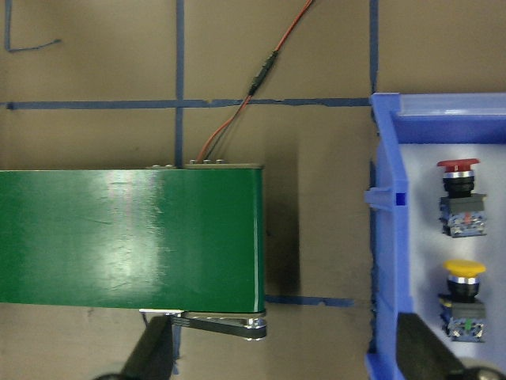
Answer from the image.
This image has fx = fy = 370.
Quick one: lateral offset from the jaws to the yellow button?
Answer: Right by 19.3 cm
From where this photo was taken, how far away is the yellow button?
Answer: 36.3 cm
